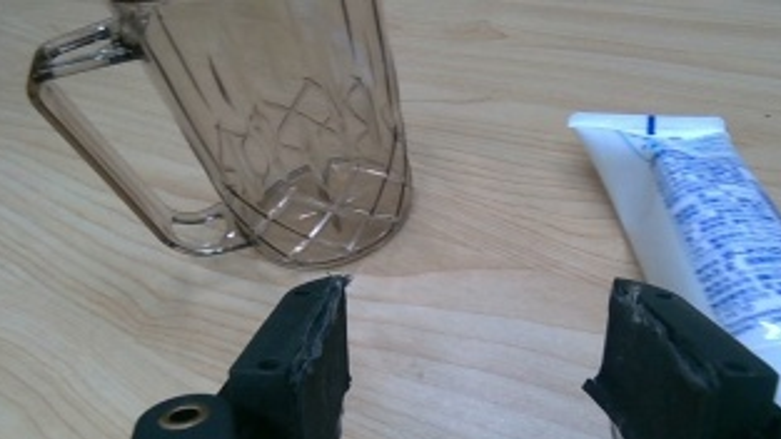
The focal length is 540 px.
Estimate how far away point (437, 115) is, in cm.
26.0
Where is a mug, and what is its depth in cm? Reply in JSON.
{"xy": [270, 68], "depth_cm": 14.3}
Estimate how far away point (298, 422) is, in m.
0.073
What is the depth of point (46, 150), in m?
0.290
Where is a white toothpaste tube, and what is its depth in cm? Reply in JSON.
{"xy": [719, 250], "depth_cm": 14.0}
